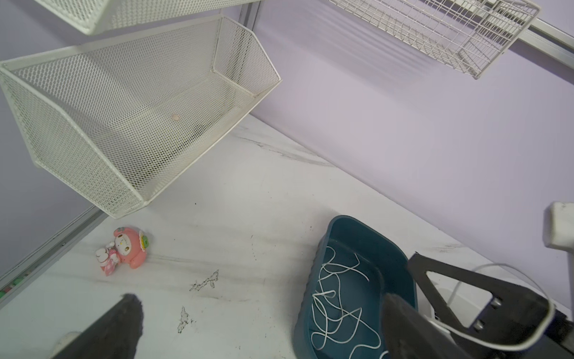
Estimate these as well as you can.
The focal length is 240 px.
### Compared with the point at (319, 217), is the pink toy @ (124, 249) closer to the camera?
Yes

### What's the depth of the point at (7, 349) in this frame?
Approx. 22.3 centimetres

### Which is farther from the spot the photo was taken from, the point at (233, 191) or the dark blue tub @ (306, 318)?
The point at (233, 191)

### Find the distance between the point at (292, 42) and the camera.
Approx. 55.2 centimetres

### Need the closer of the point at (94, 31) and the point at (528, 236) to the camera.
The point at (94, 31)

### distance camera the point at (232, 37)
Approx. 40.2 centimetres

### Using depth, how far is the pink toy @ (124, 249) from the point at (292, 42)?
Approx. 51.0 centimetres

